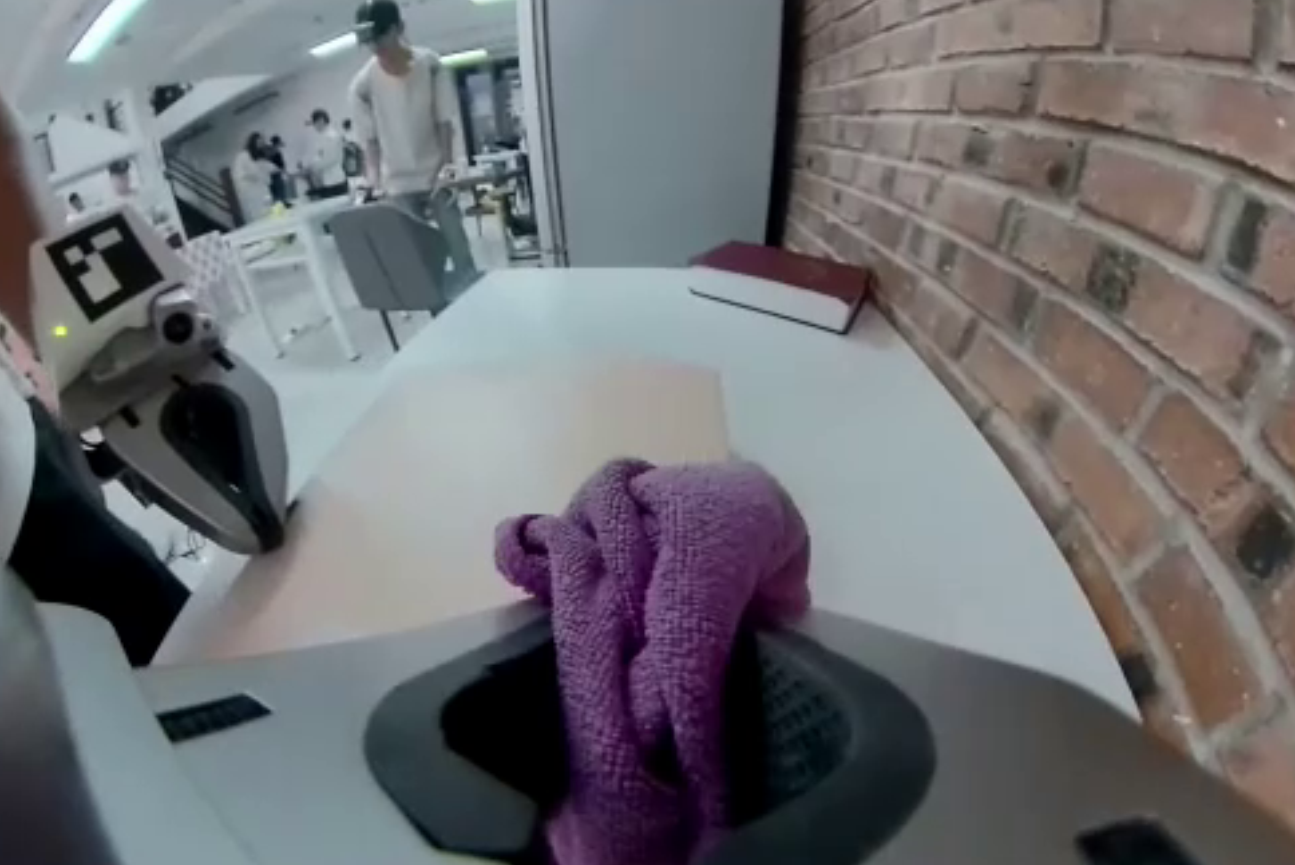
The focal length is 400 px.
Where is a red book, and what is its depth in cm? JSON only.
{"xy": [820, 293], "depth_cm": 45.7}
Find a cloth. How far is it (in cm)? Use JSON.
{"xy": [654, 569], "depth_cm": 8.1}
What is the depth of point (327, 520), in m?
0.17
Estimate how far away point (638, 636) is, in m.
0.07
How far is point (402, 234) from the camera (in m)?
1.17
